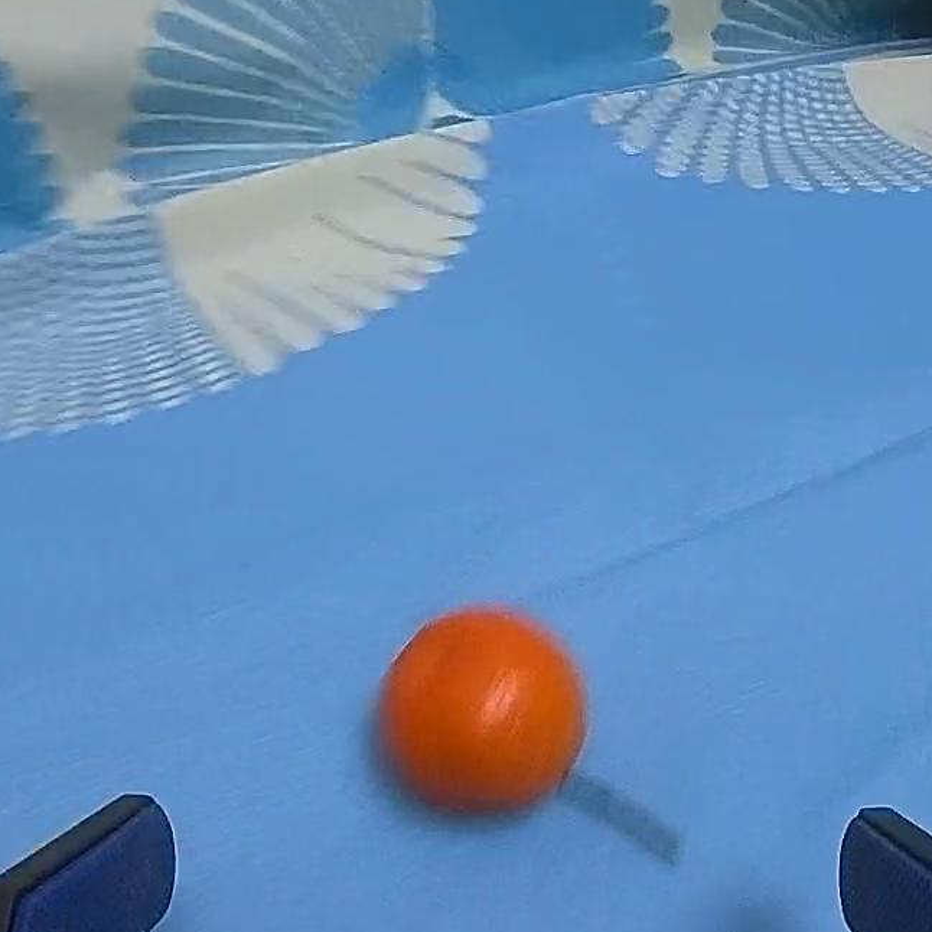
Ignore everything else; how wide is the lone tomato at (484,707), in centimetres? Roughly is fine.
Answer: 4cm
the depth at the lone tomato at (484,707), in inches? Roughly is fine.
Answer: 7in
